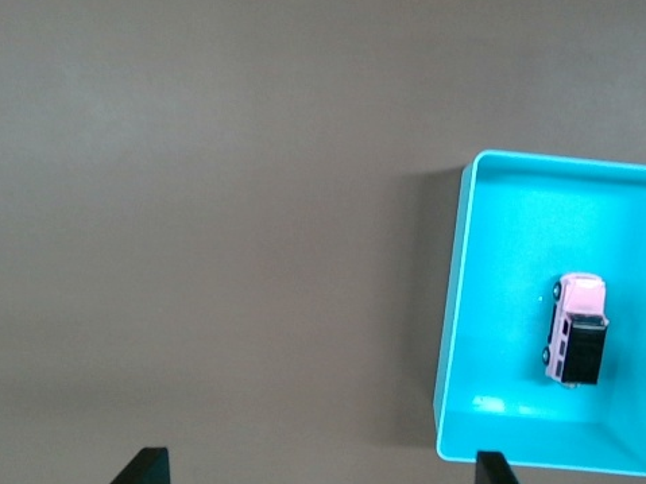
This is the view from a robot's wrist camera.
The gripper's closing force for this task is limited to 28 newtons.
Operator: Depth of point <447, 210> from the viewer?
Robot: It's 0.579 meters away.
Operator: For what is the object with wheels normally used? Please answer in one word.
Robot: Play
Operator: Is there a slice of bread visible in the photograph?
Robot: No, there is no bread visible.
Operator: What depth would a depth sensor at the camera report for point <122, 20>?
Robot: It's 0.583 meters away.
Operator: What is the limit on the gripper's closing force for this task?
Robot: 28 newtons
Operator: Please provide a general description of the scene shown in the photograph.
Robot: A bright blue rectangular container rests on a plain greyish-brown surface, with a small pink and black toy vehicle inside it. Two dark gripper fingertips are visible along the bottom edge of the image.
